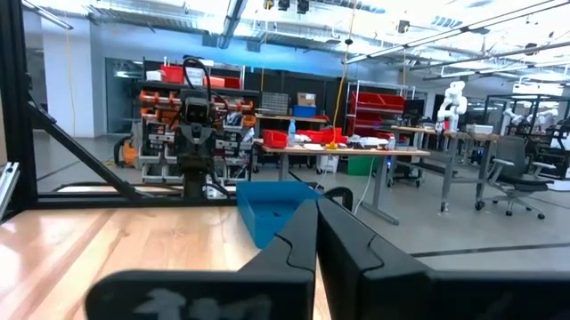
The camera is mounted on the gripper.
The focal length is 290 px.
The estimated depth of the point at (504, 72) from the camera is 5.09 m.
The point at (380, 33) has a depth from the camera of 5.04 m.
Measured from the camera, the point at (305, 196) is 0.75 m away.
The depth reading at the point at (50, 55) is 4.61 m.
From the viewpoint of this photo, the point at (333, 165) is 4.63 m away.
